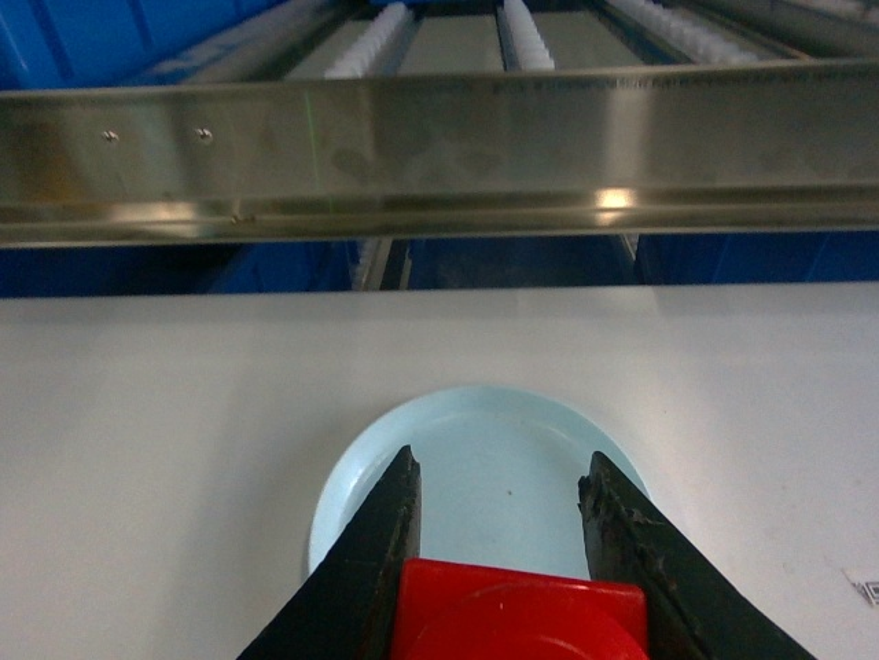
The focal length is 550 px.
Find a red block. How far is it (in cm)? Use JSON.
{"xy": [459, 611], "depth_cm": 6.7}
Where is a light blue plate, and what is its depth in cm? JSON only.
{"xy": [501, 453], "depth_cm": 33.8}
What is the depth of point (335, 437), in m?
0.356
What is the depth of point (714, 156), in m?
0.318
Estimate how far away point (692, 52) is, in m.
0.457
